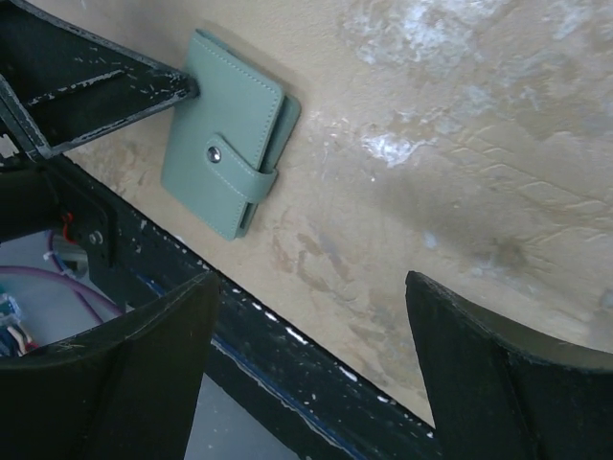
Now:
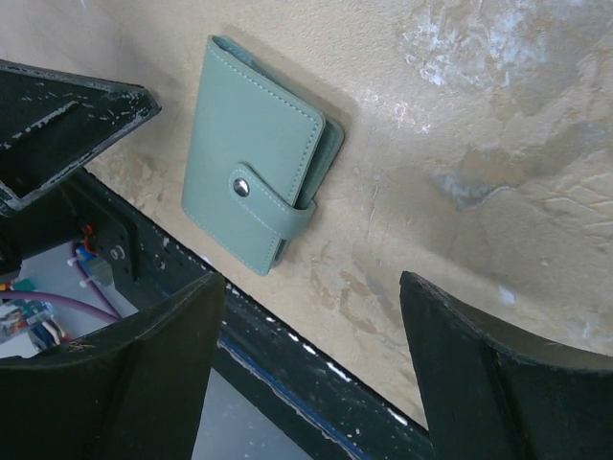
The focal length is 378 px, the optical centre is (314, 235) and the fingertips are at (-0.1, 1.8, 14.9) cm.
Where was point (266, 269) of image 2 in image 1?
[233, 234]
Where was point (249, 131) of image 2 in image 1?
[222, 106]
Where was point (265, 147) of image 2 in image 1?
[235, 118]
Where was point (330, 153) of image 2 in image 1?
[289, 125]
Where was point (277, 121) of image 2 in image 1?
[244, 95]
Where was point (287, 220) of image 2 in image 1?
[253, 183]
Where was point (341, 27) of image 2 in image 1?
[298, 20]
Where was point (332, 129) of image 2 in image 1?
[291, 104]
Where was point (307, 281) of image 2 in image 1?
[270, 248]
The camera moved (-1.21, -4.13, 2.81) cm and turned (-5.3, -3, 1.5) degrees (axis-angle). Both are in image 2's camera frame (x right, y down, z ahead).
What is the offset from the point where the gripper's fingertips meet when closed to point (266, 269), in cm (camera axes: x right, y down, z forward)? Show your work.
In image 1: (233, 234)
Lens distortion: small
Without the rotation = (233, 234) rotated by (5.3, 3, -1.5) degrees = (253, 201)
Parallax in y = 201 - 269 = -68 px
Pixels from centre = 201 - 235 = -34 px
Depth = (focal length * move down - pixels from centre * move ahead) / parallax = (378 * (-4.13) - (-34) * 2.81) / (-68) = (-1561.14 - (-95.54)) / (-68) = -1465.6 / (-68) = 21.6 cm
Right of the camera = (x - centre x) * depth / focal length = (266 - 314) * 21.6 / 378 = -2.7 cm
Down from the camera = (y - centre y) * depth / focal length = (269 - 235) * 21.6 / 378 = 1.9 cm
Offset = (right, down, depth) - fingertips = (-2.7, 1.9, 21.6) - (-0.1, 1.8, 14.9) = (-2.6, 0.1, 6.7) cm
Between the fingers? no
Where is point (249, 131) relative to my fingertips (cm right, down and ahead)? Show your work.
In image 1: (222, 106)
Lens distortion: small
Without the rotation = (222, 106) rotated by (5.3, 3, -1.5) degrees = (236, 70)
Parallax in y = 70 - 131 = -61 px
Pixels from centre = 70 - 235 = -165 px
Depth = (focal length * move down - pixels from centre * move ahead) / parallax = (378 * (-4.13) - (-165) * 2.81) / (-61) = (-1561.14 - (-463.65)) / (-61) = -1097.49 / (-61) = 18.0 cm
Right of the camera = (x - centre x) * depth / focal length = (249 - 314) * 18.0 / 378 = -3.1 cm
Down from the camera = (y - centre y) * depth / focal length = (131 - 235) * 18.0 / 378 = -5.0 cm
Offset = (right, down, depth) - fingertips = (-3.1, -5.0, 18.0) - (-0.1, 1.8, 14.9) = (-3.0, -6.8, 3.1) cm
Between the fingers? no
